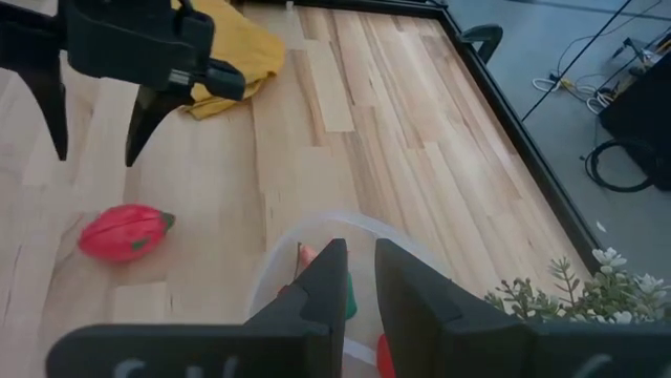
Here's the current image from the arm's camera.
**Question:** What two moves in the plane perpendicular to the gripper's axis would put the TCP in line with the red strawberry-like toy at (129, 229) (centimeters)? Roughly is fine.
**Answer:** left 18 / down 7

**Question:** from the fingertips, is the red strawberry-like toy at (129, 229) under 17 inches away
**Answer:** Yep.

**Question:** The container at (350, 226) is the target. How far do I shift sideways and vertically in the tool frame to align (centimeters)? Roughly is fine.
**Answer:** right 1 / down 12

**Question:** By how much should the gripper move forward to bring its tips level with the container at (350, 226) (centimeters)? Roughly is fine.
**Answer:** 25

